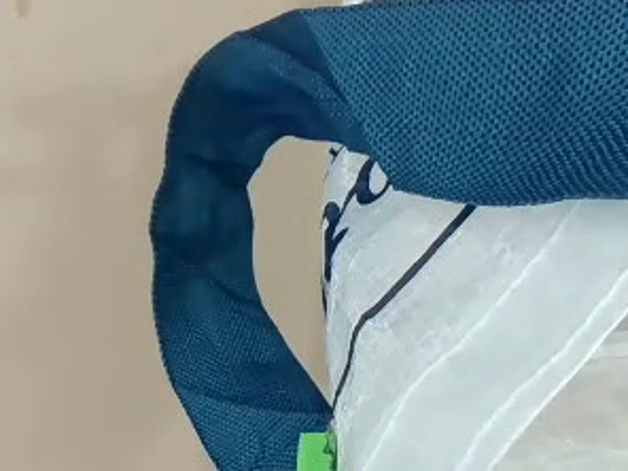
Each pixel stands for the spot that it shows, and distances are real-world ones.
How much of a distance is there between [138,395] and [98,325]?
1.65 inches

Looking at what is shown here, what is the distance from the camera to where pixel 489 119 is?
11.7 centimetres

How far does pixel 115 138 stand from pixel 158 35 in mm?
55

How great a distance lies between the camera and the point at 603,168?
107 millimetres

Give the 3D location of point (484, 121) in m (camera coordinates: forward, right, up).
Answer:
(0.117, 0.026, 0.018)

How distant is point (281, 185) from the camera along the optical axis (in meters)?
0.380

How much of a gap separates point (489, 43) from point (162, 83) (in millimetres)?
278

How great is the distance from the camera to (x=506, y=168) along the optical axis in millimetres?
116

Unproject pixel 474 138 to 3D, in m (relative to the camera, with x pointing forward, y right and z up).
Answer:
(0.119, 0.025, 0.015)

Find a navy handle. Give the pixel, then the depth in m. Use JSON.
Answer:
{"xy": [499, 83], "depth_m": 0.116}

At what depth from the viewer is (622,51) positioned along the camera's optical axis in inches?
4.09

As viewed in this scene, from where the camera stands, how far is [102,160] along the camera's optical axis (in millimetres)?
373

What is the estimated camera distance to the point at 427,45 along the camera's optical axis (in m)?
0.122

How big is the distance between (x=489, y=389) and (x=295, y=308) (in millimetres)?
278

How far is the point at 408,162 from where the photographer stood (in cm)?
12.7
